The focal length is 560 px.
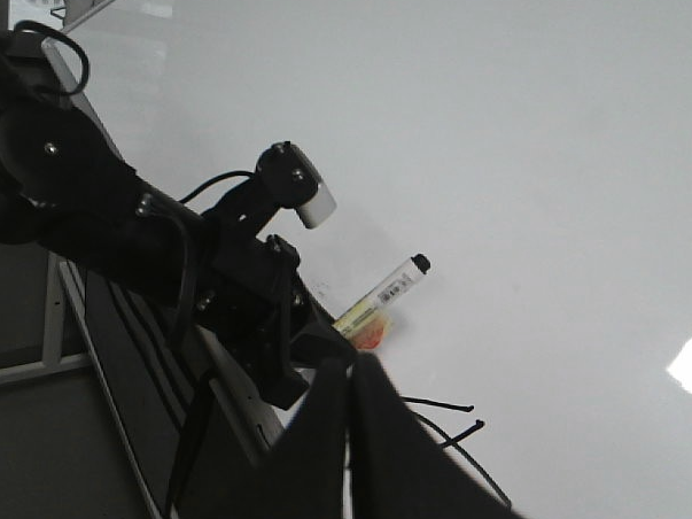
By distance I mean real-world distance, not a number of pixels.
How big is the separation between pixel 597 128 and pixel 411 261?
19.3 cm

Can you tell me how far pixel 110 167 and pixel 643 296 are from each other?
34.1cm

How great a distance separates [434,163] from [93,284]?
60.8cm

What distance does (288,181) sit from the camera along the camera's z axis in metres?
0.309

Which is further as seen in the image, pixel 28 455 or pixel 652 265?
pixel 28 455

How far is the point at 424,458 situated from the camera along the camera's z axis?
7.6cm

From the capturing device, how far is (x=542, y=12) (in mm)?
530

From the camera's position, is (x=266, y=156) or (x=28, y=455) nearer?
(x=266, y=156)

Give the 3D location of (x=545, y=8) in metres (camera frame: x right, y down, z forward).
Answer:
(0.189, -0.238, 0.530)

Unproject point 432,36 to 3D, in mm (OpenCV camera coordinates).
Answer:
(87, -227, 568)

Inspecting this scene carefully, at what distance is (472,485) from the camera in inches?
2.77

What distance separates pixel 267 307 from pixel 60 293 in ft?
3.290

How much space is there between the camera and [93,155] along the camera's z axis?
274 millimetres

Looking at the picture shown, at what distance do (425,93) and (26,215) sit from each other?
0.379m

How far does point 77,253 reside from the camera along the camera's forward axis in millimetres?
287

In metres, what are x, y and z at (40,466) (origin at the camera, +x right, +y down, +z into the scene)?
(-0.637, 0.432, 1.200)

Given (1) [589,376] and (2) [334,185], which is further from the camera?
(2) [334,185]

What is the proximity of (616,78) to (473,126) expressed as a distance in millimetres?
121

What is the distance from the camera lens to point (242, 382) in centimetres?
44.7

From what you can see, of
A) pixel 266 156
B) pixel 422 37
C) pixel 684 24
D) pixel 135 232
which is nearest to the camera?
pixel 135 232

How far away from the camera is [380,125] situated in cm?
53.6

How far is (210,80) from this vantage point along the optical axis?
656mm

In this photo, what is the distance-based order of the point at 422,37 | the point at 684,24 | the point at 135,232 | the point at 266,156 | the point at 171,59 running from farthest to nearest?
the point at 171,59
the point at 422,37
the point at 684,24
the point at 266,156
the point at 135,232
